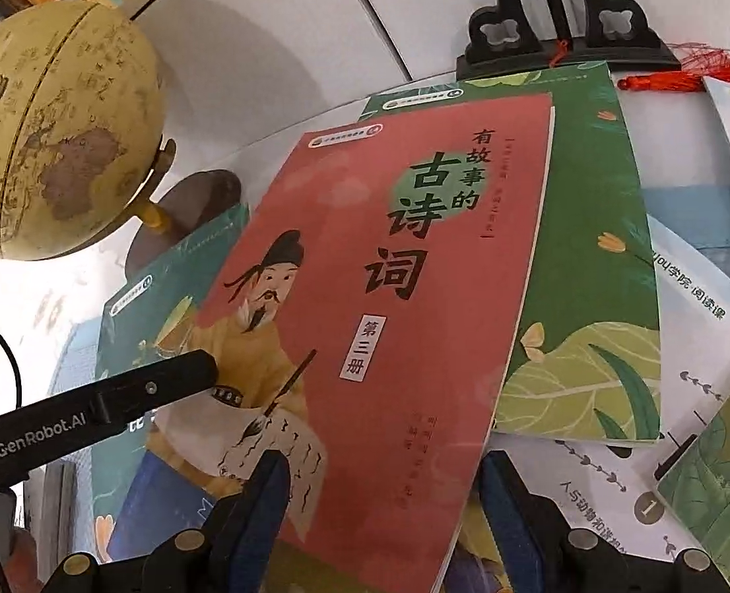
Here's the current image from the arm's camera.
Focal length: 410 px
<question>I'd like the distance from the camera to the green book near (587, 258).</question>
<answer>Maybe 12.9 cm.</answer>
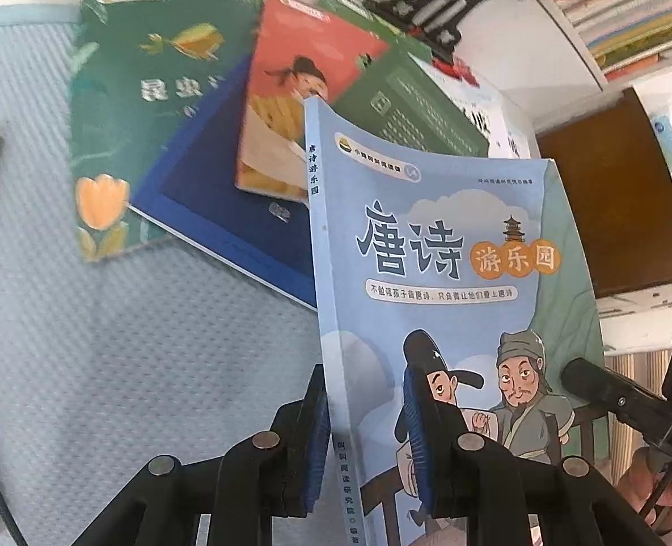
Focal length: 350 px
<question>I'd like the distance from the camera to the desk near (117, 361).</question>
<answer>Maybe 15.6 cm.</answer>
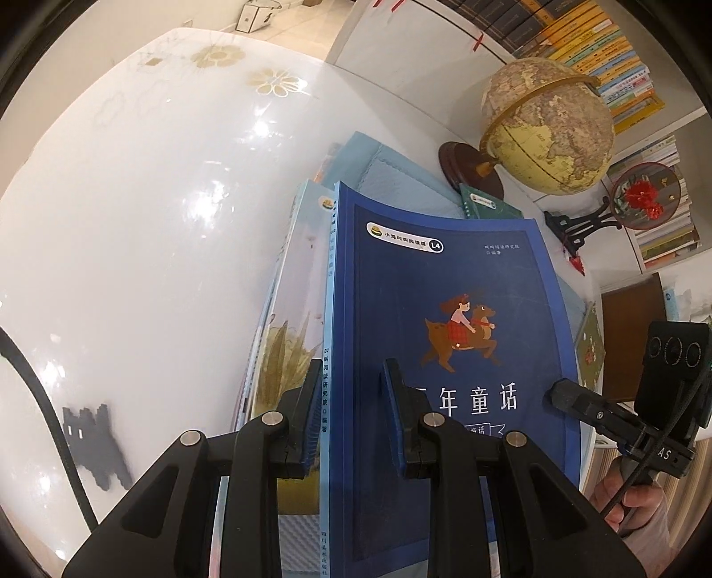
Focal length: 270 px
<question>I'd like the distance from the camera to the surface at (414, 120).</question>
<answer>Maybe 36.5 cm.</answer>
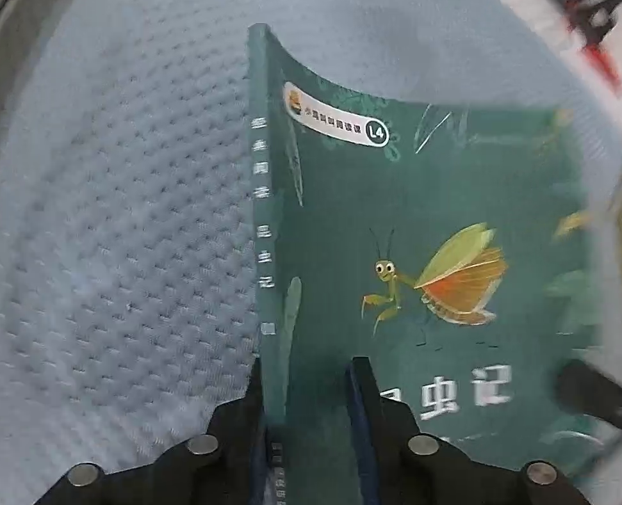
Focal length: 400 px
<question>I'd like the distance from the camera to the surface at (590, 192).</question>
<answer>Maybe 23.1 cm.</answer>
